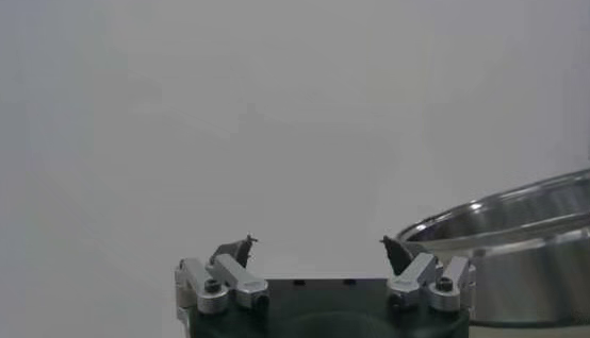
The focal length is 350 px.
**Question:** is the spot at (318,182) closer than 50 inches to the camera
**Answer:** yes

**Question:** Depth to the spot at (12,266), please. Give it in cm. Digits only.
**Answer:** 53.7

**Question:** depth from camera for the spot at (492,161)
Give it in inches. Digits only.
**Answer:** 24.8

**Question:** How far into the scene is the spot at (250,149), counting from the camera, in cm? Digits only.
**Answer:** 57.8

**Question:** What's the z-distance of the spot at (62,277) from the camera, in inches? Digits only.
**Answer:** 21.4

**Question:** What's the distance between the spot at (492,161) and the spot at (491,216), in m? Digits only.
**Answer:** 0.185

